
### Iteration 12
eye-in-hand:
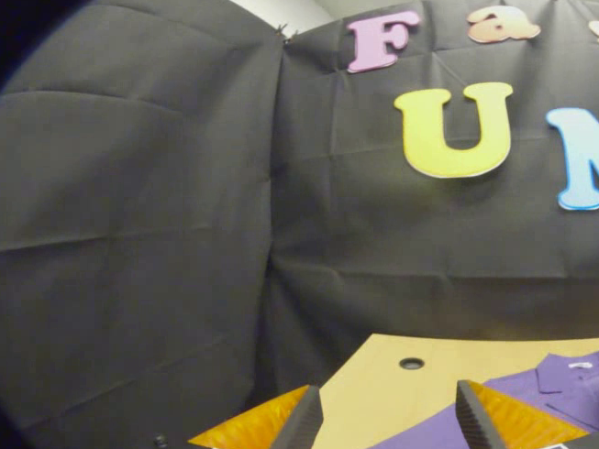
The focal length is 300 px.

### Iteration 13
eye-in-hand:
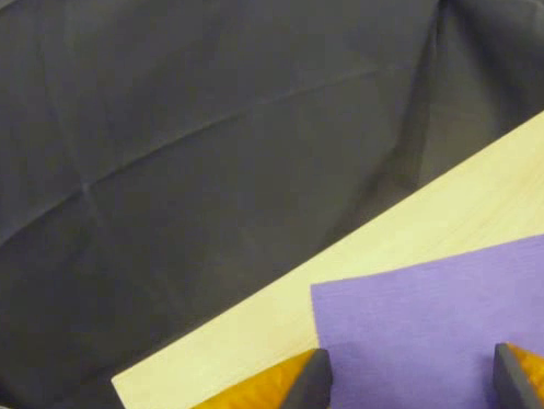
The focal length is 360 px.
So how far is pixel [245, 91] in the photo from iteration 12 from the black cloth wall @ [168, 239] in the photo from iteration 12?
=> around 78.1 centimeters
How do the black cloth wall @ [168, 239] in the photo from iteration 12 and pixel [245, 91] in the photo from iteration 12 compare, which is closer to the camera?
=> the black cloth wall @ [168, 239] in the photo from iteration 12
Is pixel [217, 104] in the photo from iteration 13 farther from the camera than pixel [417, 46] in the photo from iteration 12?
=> no
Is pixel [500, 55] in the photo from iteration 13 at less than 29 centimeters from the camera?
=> no
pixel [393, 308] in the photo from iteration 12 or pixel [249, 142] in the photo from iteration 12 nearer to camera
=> pixel [393, 308] in the photo from iteration 12
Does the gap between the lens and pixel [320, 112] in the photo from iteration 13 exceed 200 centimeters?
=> no
